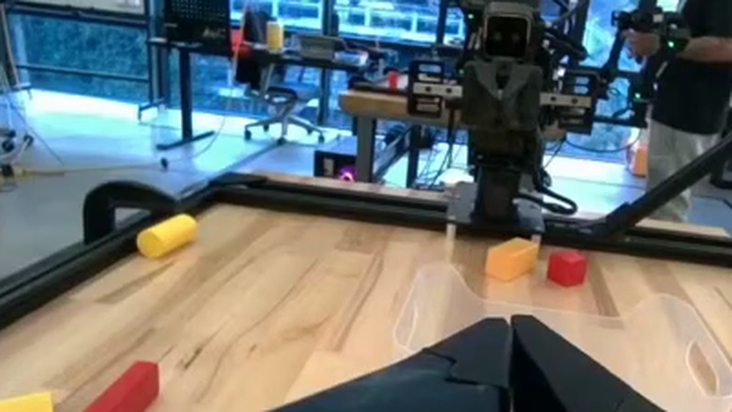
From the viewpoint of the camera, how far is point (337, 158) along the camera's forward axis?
287.4cm

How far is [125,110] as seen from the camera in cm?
499.7

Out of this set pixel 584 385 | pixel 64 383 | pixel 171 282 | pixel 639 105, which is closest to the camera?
pixel 584 385

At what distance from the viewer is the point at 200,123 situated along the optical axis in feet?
16.04

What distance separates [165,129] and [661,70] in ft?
12.74

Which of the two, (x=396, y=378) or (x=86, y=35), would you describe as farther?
(x=86, y=35)

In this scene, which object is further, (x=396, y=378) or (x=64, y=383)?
(x=64, y=383)

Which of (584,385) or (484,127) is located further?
(484,127)

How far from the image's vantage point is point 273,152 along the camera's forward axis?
459.3 cm

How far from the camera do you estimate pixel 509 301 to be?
22.20 inches

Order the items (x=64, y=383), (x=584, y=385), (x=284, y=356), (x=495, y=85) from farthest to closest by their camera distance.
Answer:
(x=495, y=85), (x=284, y=356), (x=64, y=383), (x=584, y=385)

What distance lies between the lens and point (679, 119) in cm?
211.8

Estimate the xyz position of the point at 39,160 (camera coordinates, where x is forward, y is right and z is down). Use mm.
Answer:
(4030, -2015, -276)

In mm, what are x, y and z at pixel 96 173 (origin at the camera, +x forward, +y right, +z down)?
(3903, -1630, -193)

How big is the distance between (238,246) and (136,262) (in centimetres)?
10.3

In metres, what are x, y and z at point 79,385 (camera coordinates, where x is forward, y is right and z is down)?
(0.409, -0.185, 0.118)

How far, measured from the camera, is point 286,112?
4679 millimetres

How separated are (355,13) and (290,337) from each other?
14.099ft

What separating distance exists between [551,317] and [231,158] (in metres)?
4.00

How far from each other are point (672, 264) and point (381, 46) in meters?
3.93

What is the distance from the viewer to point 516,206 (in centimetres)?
76.3

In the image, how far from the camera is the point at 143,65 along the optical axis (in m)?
4.88

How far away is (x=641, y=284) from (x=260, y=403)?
44.1cm
